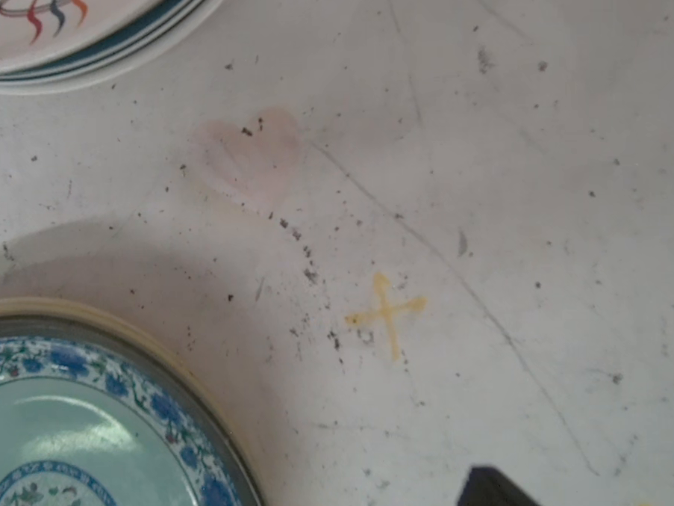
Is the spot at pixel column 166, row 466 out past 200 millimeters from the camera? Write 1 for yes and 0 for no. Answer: 0
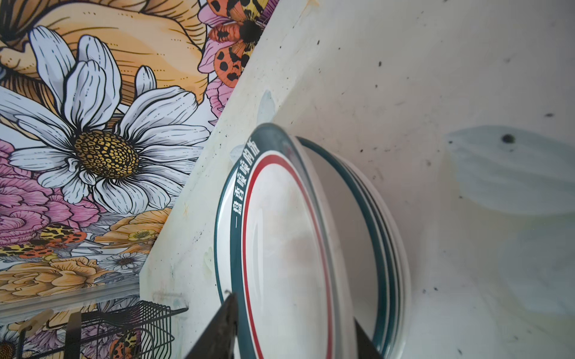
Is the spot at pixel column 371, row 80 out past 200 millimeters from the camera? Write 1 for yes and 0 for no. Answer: 0
